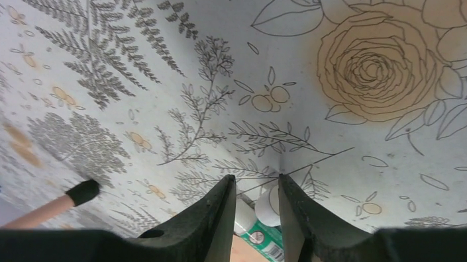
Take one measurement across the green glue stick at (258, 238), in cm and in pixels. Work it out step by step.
Actual size ≈ 1.6 cm
Endpoints: (252, 246), (268, 227)
Apparent size = sqrt((268 - 252)^2 + (246 - 227)^2) = 25 px
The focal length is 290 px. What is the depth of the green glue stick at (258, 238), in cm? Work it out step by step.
Distance = focal length * actual size / apparent size = 290 * 1.6 / 25 = 18.6 cm
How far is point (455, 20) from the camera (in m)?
0.077
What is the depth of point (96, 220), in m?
0.384
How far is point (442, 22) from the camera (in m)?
0.079
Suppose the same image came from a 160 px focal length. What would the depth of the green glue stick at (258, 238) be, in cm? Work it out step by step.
Distance = focal length * actual size / apparent size = 160 * 1.6 / 25 = 10.2 cm
